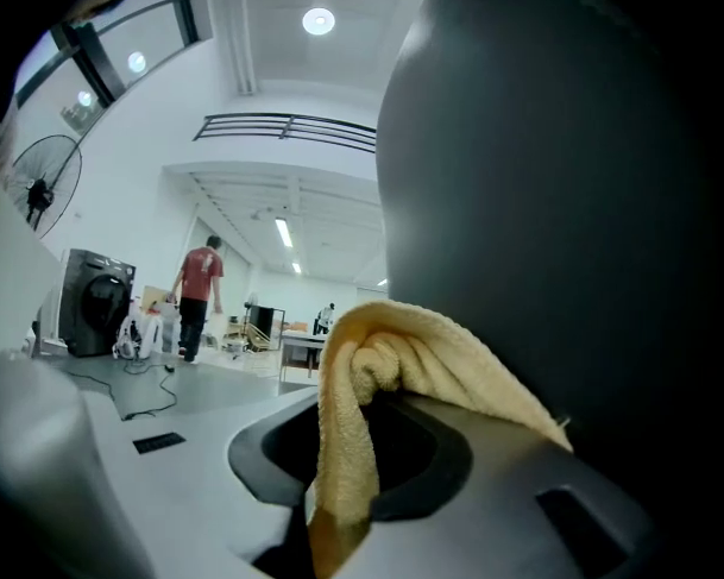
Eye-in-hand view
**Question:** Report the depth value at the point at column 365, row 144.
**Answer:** 7.9 feet

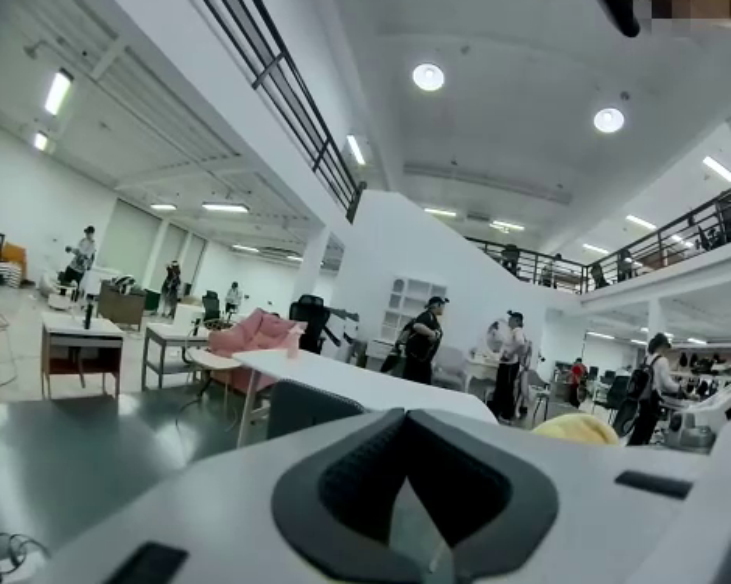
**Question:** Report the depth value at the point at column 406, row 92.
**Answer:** 13.9 feet

